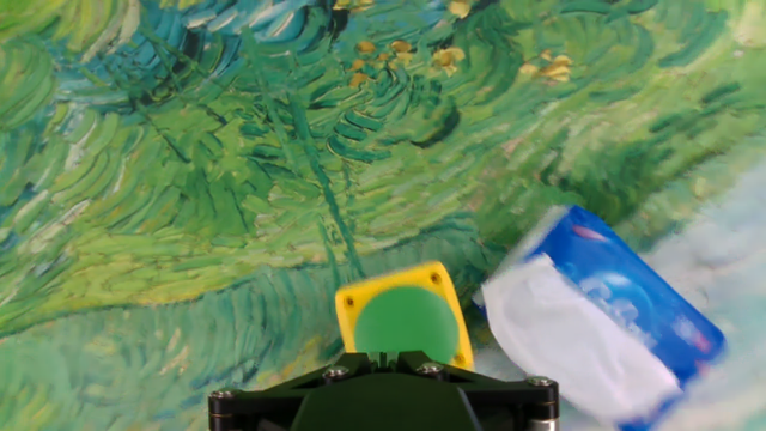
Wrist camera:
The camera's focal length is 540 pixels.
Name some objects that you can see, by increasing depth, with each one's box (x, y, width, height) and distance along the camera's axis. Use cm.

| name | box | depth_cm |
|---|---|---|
| yellow and green button | [336, 262, 137, 108] | 30.6 |
| blue tissue pack | [499, 206, 226, 225] | 34.1 |

